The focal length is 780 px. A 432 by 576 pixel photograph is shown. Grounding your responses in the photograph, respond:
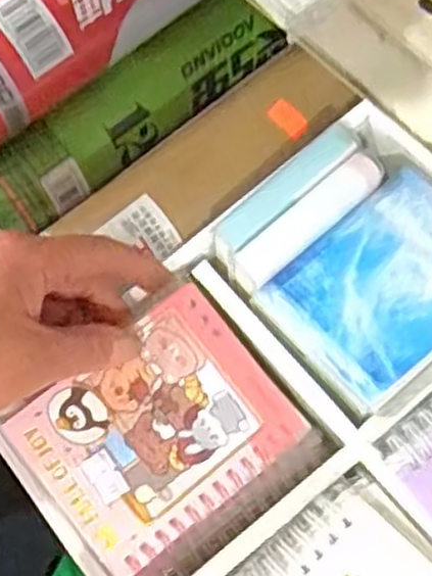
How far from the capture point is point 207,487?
350 millimetres

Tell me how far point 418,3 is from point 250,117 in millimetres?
182

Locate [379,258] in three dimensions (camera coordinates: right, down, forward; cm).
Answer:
(7.6, -1.4, 37.7)

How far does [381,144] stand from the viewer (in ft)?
1.396

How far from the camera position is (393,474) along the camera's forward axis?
34.2 cm

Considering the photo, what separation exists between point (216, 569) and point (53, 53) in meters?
0.261

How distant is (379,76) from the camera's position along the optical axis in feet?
0.882

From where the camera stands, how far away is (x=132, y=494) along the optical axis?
1.119 ft

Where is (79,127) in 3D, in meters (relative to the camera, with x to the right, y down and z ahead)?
(-0.078, -0.091, 0.434)

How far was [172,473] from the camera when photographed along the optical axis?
13.69 inches

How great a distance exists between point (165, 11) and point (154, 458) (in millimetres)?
244

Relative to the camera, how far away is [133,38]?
1.411 ft

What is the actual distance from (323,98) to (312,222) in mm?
96

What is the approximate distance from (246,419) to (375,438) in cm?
5.8

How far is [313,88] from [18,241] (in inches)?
8.18

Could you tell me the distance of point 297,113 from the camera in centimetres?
42.9

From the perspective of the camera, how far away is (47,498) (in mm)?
337

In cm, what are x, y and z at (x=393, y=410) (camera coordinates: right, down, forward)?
(7.9, 5.5, 36.1)
